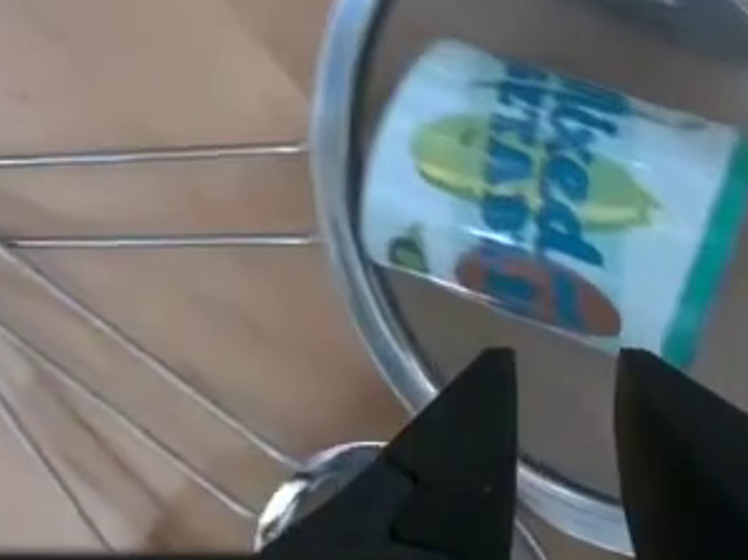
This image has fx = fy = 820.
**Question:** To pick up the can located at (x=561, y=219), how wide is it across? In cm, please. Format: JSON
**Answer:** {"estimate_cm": 5.3}

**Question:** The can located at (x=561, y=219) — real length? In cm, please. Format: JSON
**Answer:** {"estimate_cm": 8.0}

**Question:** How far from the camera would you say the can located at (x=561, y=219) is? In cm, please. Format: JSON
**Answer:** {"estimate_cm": 17.0}

